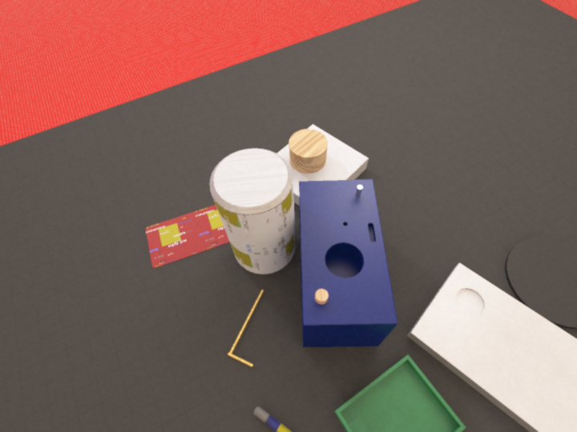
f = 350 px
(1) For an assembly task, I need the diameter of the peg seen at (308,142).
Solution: About 1.7 inches
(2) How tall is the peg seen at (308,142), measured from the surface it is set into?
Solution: About 1.1 inches
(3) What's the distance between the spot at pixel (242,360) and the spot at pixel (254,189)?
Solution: About 6.2 inches
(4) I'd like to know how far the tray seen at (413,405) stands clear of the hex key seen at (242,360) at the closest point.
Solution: About 3.1 inches
